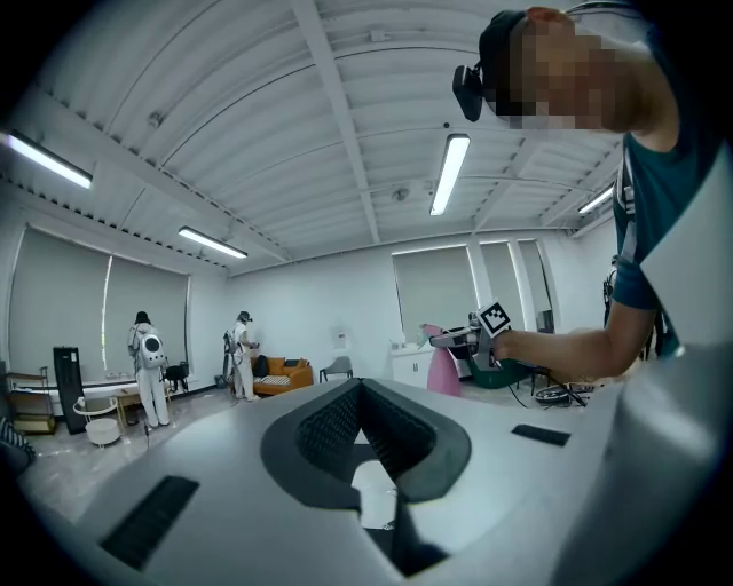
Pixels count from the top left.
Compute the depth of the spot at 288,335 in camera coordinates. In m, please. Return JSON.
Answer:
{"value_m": 3.54}
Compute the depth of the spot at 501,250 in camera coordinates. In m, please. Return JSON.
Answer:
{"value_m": 3.20}
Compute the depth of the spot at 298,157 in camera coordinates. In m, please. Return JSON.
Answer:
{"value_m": 1.45}
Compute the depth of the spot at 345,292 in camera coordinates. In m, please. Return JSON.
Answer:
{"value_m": 3.49}
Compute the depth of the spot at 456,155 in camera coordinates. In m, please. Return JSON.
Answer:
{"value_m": 1.22}
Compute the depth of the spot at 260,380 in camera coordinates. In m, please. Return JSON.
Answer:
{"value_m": 2.92}
